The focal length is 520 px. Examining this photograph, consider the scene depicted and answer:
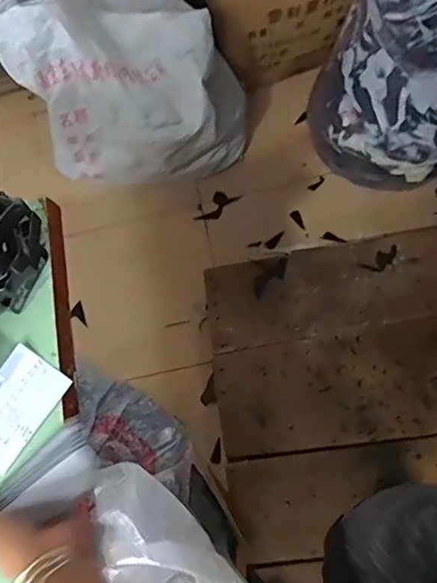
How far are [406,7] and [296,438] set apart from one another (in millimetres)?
905

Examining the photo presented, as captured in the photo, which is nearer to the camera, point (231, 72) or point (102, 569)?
point (102, 569)

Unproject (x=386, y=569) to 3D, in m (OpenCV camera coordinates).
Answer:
(0.132, 0.218, 0.406)

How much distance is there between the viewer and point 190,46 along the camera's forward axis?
131.6cm

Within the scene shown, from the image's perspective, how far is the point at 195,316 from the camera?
1.539m

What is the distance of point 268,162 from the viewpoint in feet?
5.441

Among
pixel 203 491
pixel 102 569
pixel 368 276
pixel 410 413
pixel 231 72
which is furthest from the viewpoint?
pixel 231 72

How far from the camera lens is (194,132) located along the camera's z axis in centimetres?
142.7

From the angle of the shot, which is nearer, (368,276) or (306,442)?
(306,442)

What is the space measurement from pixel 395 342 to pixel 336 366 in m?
0.152

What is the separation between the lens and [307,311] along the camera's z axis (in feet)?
4.468

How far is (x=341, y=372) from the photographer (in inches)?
50.68

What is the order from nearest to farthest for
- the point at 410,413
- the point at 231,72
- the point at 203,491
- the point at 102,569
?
the point at 102,569 < the point at 203,491 < the point at 410,413 < the point at 231,72

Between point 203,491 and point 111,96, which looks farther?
point 111,96

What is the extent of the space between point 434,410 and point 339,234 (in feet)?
1.945

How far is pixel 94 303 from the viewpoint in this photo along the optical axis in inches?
61.10

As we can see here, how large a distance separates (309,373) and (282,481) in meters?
0.268

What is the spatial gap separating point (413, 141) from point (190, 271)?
68.6cm

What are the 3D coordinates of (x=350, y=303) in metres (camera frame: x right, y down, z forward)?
(0.331, 0.034, 1.351)

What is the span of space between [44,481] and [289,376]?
91.7 centimetres

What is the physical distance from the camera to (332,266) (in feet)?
4.579

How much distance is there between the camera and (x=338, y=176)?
163.0 centimetres

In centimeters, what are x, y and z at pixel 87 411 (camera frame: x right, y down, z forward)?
(-20.2, 18.6, 78.2)
